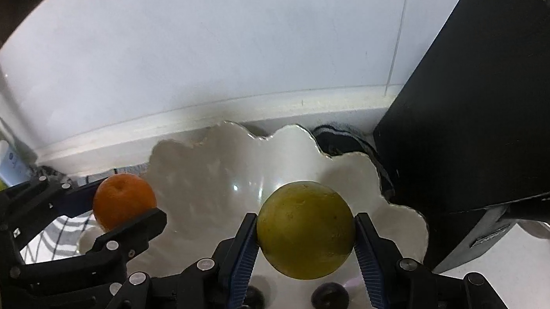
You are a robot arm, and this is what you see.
I want to know how far the yellow-green citrus fruit at (306, 227) is from the orange at (123, 195). Answer in inches.
about 4.5 in

How much is the width of the yellow-green citrus fruit? Answer in inches.
about 1.7 in

